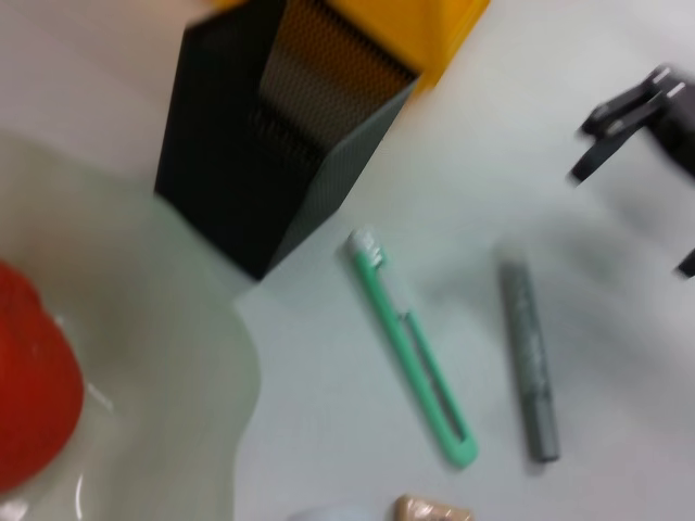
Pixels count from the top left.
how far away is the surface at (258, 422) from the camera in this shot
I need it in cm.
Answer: 29 centimeters.
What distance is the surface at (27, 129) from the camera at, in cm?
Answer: 34 centimeters.
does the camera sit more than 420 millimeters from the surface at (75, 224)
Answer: No.
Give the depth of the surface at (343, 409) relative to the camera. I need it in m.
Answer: 0.31 meters.
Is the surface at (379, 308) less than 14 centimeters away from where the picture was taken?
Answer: No.
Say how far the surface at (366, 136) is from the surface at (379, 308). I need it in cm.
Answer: 10 centimeters.
